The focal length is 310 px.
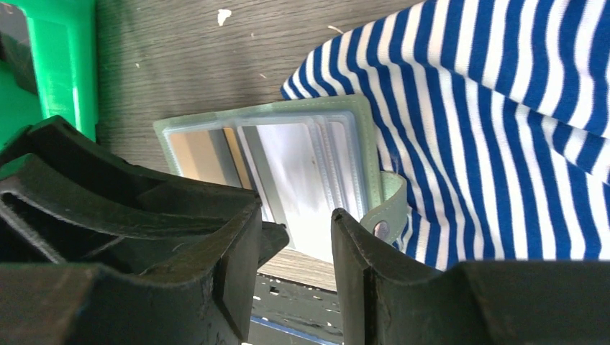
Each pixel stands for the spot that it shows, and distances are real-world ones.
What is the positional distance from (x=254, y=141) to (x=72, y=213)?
0.096 m

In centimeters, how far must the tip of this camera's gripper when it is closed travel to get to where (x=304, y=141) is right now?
3.7

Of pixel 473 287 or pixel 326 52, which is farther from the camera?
pixel 326 52

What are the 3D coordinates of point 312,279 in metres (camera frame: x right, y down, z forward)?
(0.009, 0.078, 0.235)

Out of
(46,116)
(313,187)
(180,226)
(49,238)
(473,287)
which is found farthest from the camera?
(46,116)

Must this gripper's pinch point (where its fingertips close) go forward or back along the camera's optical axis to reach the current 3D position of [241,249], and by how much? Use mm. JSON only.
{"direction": "back", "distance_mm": 49}

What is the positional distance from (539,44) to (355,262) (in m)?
0.097

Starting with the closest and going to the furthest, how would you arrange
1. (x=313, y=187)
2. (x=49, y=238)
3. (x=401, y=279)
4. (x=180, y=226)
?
(x=401, y=279) < (x=49, y=238) < (x=180, y=226) < (x=313, y=187)

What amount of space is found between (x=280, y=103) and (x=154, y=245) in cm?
9.6

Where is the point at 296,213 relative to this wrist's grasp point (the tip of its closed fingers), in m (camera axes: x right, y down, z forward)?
(0.000, 0.004, 0.035)

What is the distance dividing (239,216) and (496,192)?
108 mm

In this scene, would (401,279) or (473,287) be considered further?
(401,279)

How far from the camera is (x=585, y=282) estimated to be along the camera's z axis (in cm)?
3.3

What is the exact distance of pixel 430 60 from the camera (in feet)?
0.380

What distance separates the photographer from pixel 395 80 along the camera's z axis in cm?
13.3

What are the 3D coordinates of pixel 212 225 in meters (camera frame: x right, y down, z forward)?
(-0.041, 0.023, 0.143)

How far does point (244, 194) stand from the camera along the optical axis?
194 mm

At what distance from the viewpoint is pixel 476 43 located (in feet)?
0.357

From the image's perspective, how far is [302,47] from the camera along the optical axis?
155mm

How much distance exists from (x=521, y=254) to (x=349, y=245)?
3.56 inches

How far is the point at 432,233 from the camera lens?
157 mm

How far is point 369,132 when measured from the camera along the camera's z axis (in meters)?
0.149

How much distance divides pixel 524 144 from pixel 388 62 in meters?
0.063

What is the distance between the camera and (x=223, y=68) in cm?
18.1

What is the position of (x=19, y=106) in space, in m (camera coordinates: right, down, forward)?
(-0.216, -0.053, 0.235)

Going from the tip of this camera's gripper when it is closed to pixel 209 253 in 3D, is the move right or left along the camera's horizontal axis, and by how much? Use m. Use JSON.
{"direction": "left", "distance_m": 0.023}
